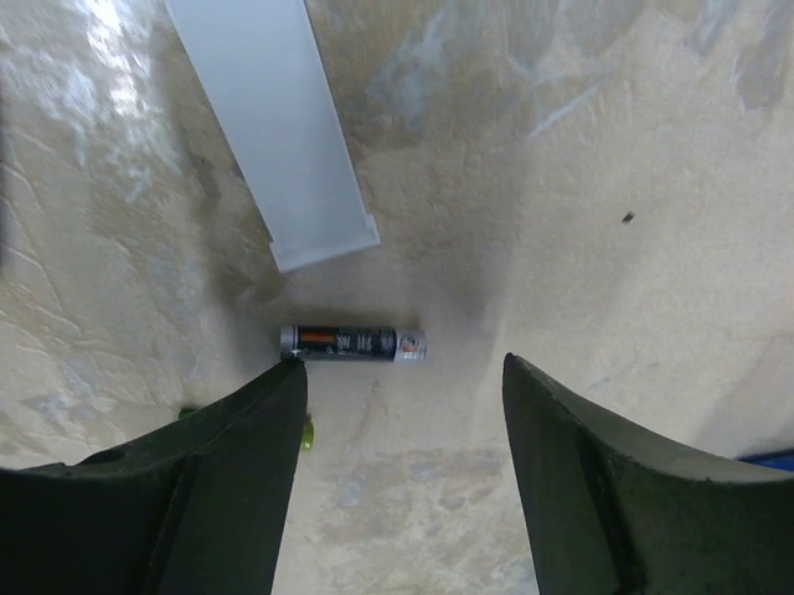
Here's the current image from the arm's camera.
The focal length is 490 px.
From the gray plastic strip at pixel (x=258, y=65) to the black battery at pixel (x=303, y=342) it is 0.071 metres.
